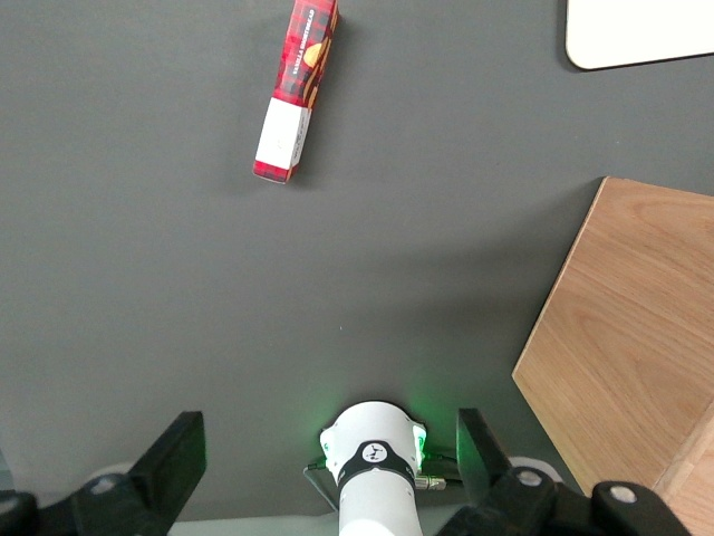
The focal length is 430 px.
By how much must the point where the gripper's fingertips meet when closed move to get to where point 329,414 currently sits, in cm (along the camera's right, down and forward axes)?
(-4.2, 19.5, 59.7)

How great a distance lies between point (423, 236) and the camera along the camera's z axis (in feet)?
2.133

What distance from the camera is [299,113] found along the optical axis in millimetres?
510

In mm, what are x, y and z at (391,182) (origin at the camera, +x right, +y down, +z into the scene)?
(44, -131, 622)

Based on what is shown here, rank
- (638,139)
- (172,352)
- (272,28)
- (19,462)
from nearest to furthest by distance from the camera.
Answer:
(272,28), (638,139), (172,352), (19,462)

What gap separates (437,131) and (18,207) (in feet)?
2.000

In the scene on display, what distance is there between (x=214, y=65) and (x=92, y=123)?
18.8cm

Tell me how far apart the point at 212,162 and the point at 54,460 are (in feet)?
2.074

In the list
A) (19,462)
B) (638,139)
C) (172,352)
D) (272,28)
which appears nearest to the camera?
(272,28)

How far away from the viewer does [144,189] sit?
2.021 feet

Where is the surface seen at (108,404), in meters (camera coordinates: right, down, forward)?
(-0.435, 0.226, 0.743)

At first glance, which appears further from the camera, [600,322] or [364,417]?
[364,417]

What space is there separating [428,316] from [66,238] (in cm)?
56.3

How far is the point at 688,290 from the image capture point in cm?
43.5

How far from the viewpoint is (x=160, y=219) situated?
24.86 inches

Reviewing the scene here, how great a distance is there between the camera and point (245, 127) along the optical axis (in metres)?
0.590

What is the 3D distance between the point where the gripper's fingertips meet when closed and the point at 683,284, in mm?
446

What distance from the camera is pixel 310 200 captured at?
628mm

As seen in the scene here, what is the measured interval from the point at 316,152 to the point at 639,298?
0.445m

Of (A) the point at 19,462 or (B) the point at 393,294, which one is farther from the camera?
(A) the point at 19,462

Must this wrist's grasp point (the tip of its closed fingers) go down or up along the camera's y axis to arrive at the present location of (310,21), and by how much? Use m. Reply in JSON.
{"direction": "up", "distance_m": 0.325}

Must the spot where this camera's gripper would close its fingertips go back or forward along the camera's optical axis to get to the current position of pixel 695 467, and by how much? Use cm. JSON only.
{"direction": "forward", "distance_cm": 23.8}

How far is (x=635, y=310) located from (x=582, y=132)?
10.36 inches

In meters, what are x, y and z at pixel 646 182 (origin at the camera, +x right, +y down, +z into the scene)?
(0.419, -0.134, 0.629)

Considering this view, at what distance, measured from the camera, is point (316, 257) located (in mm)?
658

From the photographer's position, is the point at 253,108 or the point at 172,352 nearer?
the point at 253,108

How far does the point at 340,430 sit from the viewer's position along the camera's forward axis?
2.379 ft
